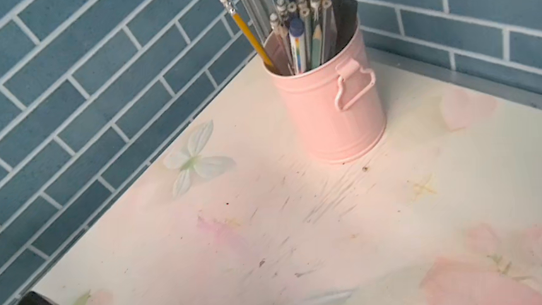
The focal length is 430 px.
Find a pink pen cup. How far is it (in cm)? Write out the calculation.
Position in the image: (330, 97)
Edges: (293, 121), (375, 85)
Span in pixels = sqrt((375 - 293)^2 + (121 - 85)^2) = 90 px
Actual span ≈ 8.2 cm
Distance = focal length * actual span / span in pixels = 430 * 8.2 / 90 = 39.2 cm
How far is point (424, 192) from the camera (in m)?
0.393
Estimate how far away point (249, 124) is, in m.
0.542
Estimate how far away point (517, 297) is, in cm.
31.5
